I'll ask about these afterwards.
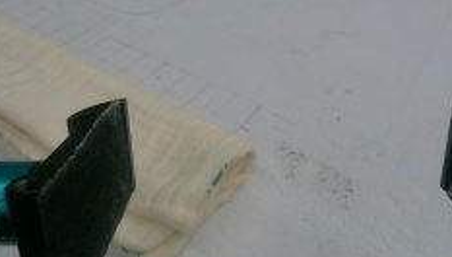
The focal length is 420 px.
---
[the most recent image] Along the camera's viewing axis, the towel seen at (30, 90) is 25.2 centimetres out.
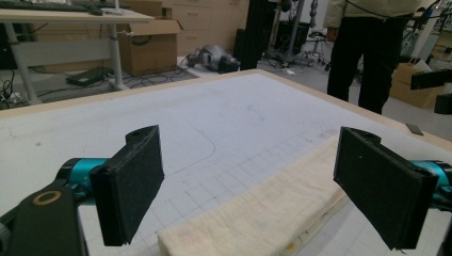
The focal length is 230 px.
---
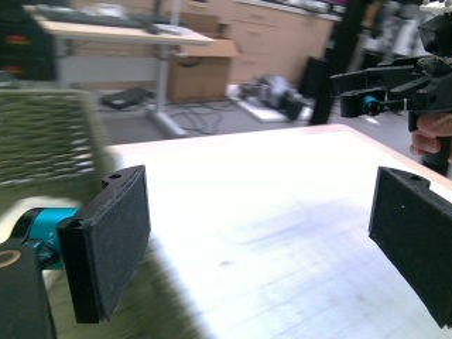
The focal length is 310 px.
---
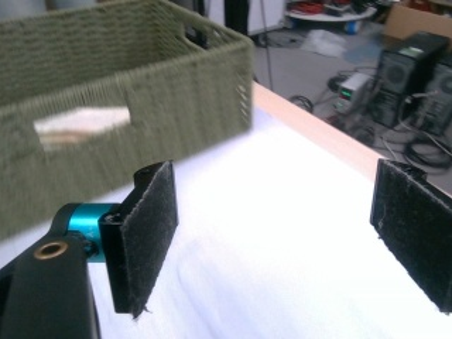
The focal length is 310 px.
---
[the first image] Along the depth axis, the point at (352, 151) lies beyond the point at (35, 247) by 17.2 centimetres.
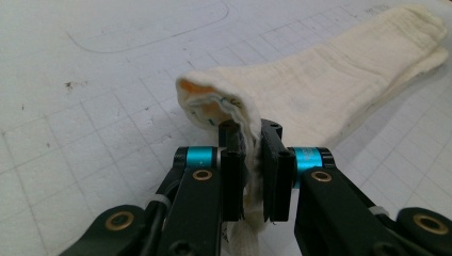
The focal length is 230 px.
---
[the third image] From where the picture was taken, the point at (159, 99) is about 208.5 centimetres away.
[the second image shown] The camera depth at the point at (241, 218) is 21.0 centimetres.
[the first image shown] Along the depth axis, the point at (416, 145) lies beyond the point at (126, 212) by 4.7 centimetres.
